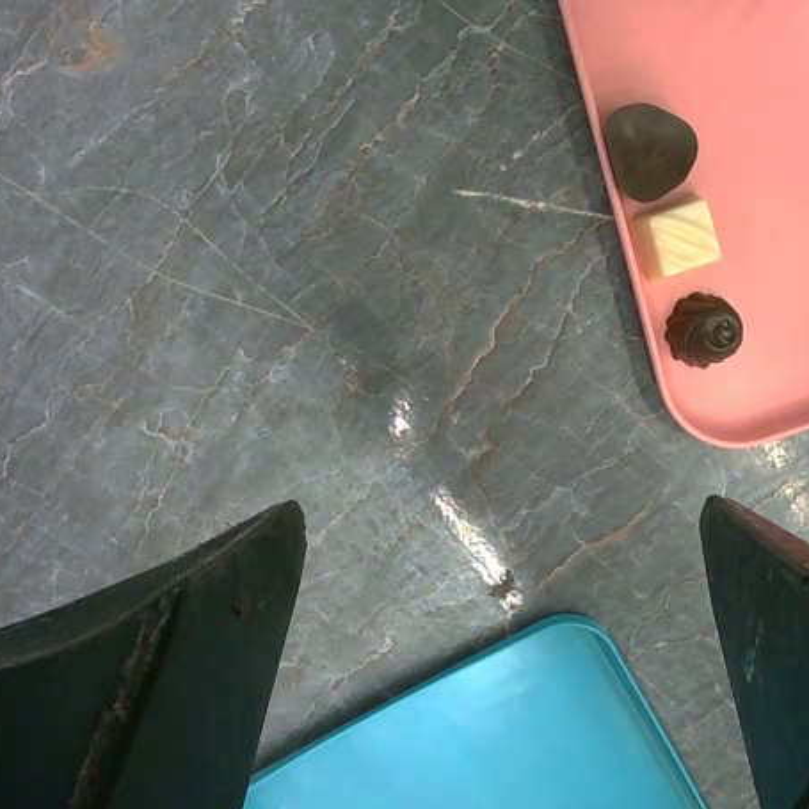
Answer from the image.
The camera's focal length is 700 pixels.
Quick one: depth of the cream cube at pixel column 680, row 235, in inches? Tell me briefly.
The camera is 10 inches from the cream cube at pixel column 680, row 235.
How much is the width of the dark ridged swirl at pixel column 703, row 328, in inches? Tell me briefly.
That'd be about 1 inch.
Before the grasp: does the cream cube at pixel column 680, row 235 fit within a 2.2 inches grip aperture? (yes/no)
yes
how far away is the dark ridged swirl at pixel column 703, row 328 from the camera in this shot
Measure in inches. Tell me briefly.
Around 10 inches.
